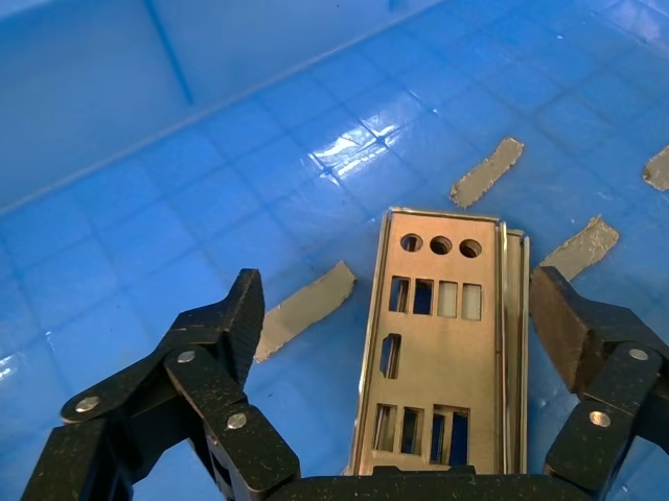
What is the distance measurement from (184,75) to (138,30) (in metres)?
0.027

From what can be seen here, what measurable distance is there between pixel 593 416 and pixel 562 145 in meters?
0.153

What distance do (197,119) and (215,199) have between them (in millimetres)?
49

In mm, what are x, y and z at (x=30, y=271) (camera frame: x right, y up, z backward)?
(-120, -9, -187)

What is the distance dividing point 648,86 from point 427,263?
16.2 centimetres

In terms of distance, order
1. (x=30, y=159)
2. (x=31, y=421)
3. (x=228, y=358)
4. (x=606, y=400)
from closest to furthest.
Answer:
(x=606, y=400) < (x=228, y=358) < (x=31, y=421) < (x=30, y=159)

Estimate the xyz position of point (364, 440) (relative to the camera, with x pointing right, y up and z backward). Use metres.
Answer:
(0.009, -0.058, -0.137)

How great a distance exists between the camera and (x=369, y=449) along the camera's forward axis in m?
0.135

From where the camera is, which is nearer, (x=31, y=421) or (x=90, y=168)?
(x=31, y=421)

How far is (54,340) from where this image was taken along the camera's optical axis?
0.560ft

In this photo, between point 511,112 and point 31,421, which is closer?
point 31,421

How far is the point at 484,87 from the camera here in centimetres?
22.3

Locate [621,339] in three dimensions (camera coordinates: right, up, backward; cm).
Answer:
(7.4, -2.3, -11.1)

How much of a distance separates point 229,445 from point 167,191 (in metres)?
0.144

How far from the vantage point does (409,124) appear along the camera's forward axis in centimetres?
21.3

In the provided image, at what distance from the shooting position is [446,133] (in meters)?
0.209

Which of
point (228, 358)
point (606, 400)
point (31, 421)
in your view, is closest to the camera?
point (606, 400)

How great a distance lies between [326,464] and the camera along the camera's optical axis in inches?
5.64

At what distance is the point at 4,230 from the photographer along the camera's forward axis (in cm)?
19.7

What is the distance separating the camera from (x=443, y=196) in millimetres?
191

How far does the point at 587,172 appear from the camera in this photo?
0.193 m

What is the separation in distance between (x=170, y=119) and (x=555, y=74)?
19.0 cm

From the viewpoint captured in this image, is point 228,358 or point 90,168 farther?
point 90,168
